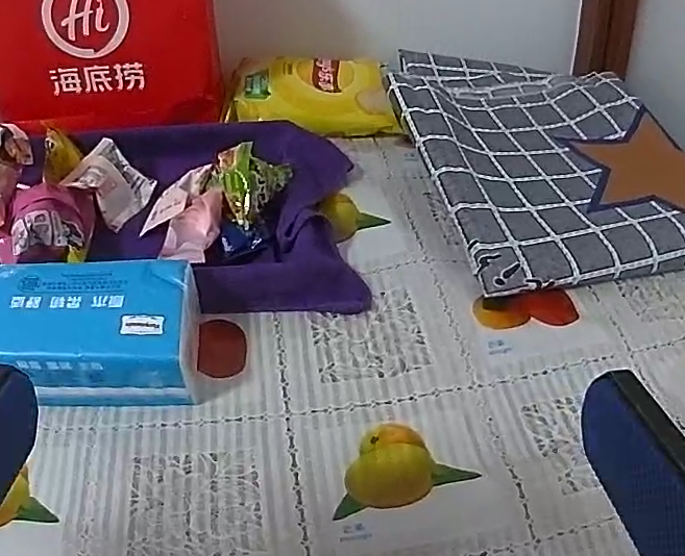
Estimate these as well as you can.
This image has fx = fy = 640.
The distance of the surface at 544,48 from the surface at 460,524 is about 614 mm.
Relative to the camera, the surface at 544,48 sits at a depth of 743 mm.
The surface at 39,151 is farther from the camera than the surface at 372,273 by 79 mm.
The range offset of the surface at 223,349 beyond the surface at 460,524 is 96 mm.
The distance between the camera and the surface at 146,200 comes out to 546 mm.
